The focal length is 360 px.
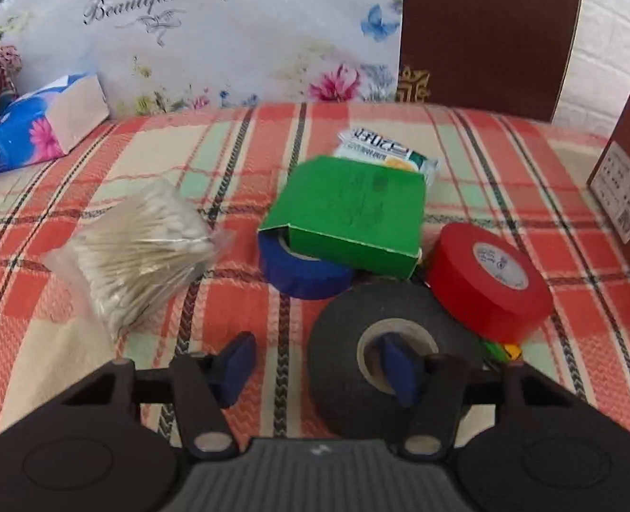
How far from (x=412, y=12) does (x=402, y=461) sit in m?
0.364

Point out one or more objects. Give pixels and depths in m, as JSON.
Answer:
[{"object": "red roll", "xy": [488, 277], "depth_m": 0.156}, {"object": "dark brown headboard", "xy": [488, 26], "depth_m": 0.280}, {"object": "plaid tablecloth", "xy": [88, 354], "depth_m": 0.152}]

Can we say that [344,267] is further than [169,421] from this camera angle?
Yes

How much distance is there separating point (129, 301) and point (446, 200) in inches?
8.25

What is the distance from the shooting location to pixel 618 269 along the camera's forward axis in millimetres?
194

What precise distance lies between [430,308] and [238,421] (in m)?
0.101

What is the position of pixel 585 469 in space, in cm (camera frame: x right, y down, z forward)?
(5.1, 4.0, 4.3)

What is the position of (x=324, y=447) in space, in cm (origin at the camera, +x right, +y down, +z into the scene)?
(0.2, 3.6, 6.0)

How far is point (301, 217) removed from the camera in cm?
16.9

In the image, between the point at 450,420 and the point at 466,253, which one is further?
the point at 466,253

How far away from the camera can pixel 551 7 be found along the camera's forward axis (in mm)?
249

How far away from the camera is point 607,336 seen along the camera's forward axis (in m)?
0.160

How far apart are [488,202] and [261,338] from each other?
0.186 meters

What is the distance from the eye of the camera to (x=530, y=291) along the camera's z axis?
158 millimetres

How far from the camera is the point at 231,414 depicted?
13.8 cm

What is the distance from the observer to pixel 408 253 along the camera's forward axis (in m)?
0.156

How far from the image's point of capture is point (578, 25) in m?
0.272

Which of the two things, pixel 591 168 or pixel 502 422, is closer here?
pixel 502 422
